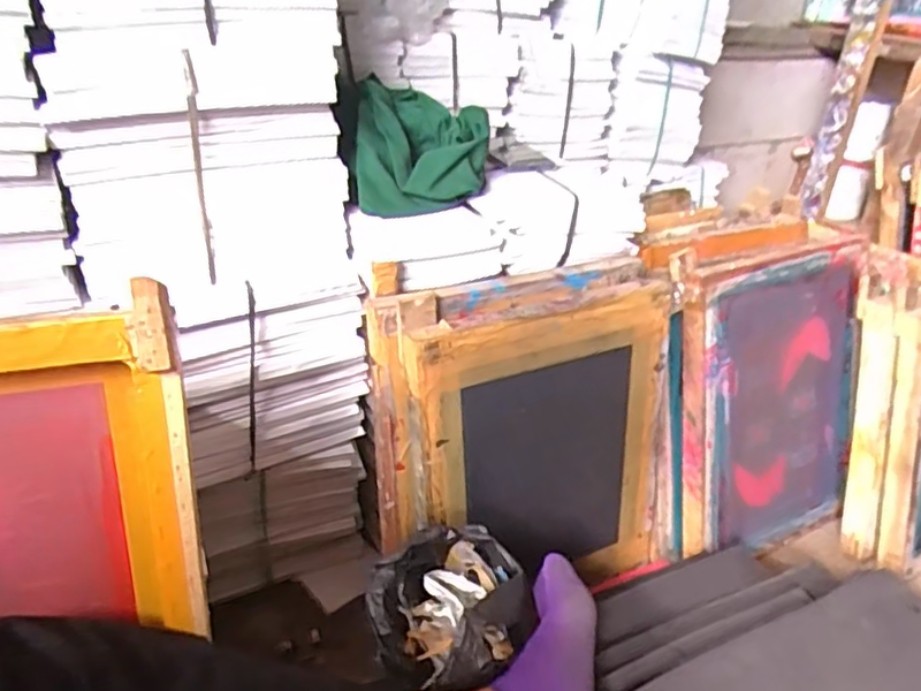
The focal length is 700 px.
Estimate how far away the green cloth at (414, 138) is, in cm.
89.8
